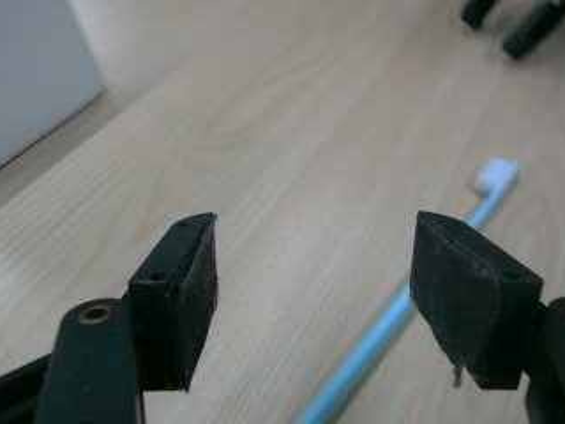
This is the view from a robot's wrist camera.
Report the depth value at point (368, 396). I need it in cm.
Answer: 15.6
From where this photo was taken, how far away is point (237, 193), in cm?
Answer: 23.2
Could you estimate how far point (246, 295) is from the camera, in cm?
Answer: 18.8
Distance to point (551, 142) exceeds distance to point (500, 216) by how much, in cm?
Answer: 3.7
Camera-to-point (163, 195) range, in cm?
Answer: 23.4
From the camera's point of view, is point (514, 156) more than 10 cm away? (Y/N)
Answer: Y
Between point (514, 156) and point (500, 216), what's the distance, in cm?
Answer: 5.5
